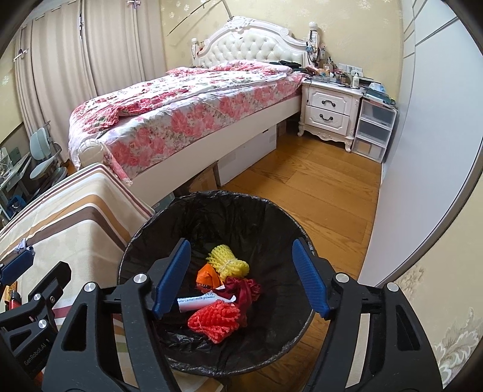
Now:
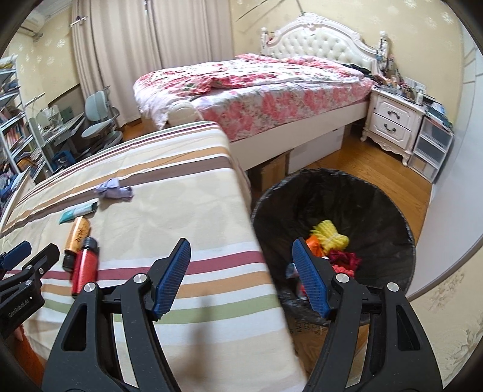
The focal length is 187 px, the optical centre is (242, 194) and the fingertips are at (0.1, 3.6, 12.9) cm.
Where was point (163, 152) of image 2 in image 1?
[57, 206]
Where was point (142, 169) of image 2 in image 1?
[42, 226]
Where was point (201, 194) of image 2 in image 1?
[66, 249]
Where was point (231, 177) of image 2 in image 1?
[87, 229]
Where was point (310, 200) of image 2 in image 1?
[195, 227]
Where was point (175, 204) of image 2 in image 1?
[52, 260]
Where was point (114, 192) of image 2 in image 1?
[24, 252]
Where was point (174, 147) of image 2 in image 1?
[64, 200]
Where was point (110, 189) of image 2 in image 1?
[21, 249]
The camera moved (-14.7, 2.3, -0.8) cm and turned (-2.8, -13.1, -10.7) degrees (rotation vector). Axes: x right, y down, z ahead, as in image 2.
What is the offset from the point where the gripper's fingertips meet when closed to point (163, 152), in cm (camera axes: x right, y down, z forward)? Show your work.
Same point in image 1: (57, 206)
Lens distortion: too large to triangulate
Depth ≈ 28.8 cm
Right of the camera ≈ -13.3 cm
Down from the camera ≈ -7.1 cm
Offset = (right, down, depth) - fingertips = (-13.3, -7.1, 28.8) - (0.1, 3.6, 12.9) = (-13.4, -10.7, 15.9) cm
Between the fingers? no
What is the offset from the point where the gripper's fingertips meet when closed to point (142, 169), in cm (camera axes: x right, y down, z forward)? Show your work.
Same point in image 1: (42, 226)
Lens distortion: too large to triangulate
Depth ≈ 25.4 cm
Right of the camera ≈ -15.2 cm
Down from the camera ≈ -3.8 cm
Offset = (right, down, depth) - fingertips = (-15.2, -3.8, 25.4) - (0.1, 3.6, 12.9) = (-15.3, -7.4, 12.5) cm
Between the fingers? no
